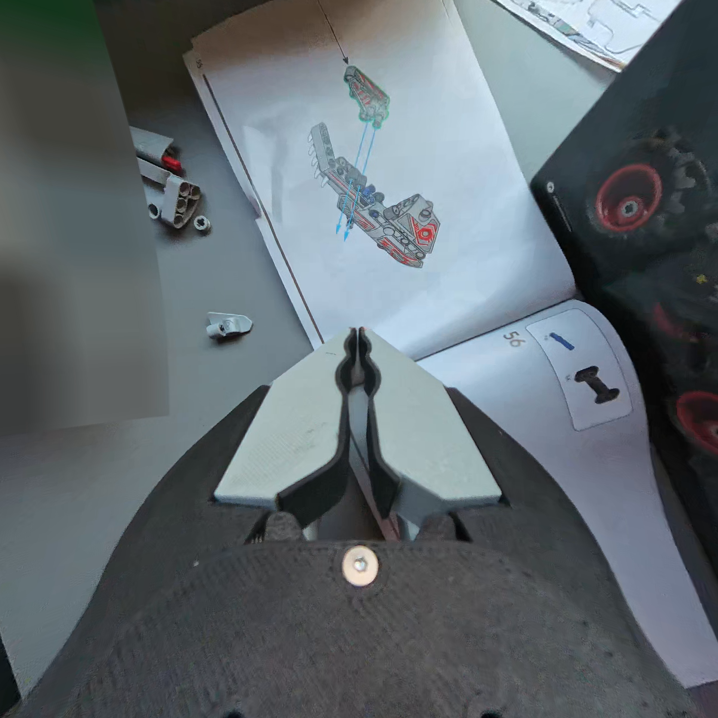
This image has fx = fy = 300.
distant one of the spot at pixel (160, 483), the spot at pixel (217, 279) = The spot at pixel (217, 279)
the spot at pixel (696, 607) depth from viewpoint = 0.14 m
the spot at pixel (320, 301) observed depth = 0.15 m
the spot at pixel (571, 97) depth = 0.15 m
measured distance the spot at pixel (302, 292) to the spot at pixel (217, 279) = 0.05 m
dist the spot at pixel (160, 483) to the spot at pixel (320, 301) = 0.11 m
